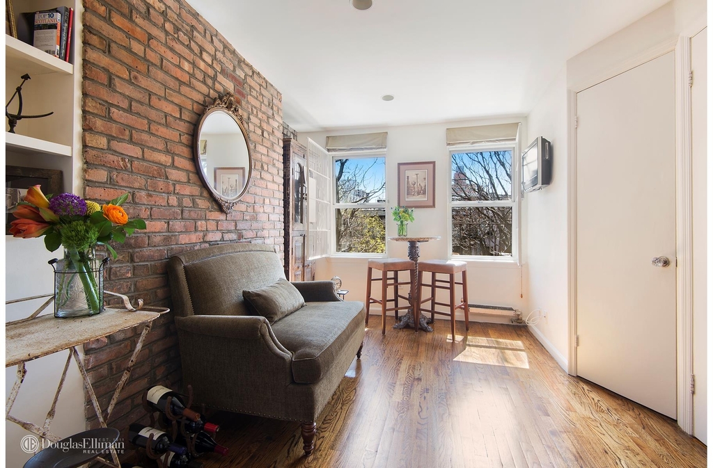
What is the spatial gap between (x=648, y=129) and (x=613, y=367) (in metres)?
1.62

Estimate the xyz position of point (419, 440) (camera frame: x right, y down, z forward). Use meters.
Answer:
(0.34, 1.12, 1.76)

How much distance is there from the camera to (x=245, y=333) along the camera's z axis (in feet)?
5.40

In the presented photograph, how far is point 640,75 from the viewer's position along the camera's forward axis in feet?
6.88

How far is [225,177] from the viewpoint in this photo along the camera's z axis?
7.83 ft

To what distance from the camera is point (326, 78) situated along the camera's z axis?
3.00 metres

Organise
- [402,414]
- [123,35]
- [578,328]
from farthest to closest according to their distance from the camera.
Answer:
[578,328]
[402,414]
[123,35]

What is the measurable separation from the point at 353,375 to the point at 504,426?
3.64 feet

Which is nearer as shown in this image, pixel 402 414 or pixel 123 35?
pixel 123 35

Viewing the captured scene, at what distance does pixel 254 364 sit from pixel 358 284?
2819mm

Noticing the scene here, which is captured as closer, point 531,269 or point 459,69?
point 459,69

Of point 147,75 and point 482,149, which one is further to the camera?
point 482,149

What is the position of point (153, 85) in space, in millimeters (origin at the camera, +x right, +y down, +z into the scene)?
(-1125, -822, 1801)

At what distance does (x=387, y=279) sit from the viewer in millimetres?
4000

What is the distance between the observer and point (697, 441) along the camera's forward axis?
177 cm

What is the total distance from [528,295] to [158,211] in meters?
3.81

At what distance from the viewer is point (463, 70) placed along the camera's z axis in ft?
9.27

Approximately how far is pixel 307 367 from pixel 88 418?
1.00 meters

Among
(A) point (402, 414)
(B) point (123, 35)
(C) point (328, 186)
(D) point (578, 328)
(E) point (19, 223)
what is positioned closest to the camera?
(E) point (19, 223)

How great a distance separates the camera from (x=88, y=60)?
145cm

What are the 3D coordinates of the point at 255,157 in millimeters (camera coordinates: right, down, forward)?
(-881, -666, 2824)

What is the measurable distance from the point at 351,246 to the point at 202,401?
10.0ft

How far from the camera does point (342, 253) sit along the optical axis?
4656 mm
